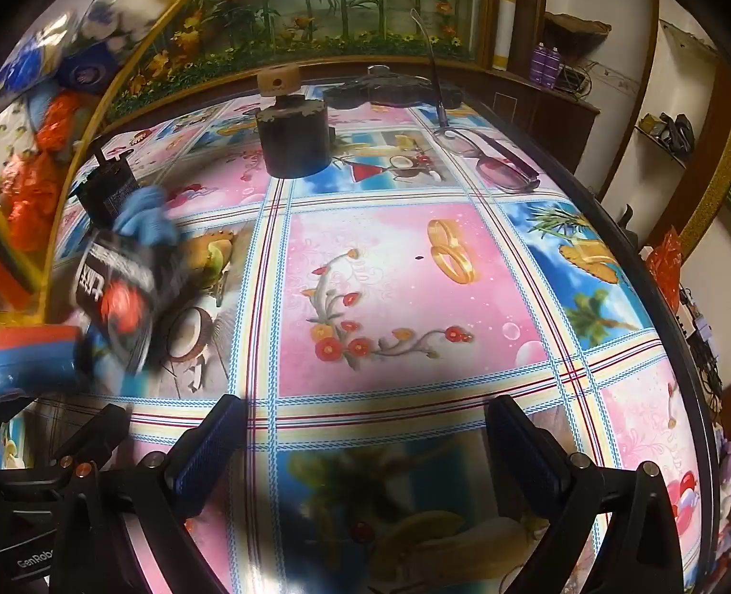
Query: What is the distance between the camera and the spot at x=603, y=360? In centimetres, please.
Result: Approx. 11.4 centimetres
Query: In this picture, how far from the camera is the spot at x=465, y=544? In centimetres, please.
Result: Approx. 7.6 centimetres
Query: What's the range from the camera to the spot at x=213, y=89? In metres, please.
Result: Approx. 0.874 metres
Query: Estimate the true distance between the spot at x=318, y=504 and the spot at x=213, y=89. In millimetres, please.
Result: Approx. 1380 millimetres
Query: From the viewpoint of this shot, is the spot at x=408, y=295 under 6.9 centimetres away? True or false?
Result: False
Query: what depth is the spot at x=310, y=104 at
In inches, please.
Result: Approx. 7.8 inches
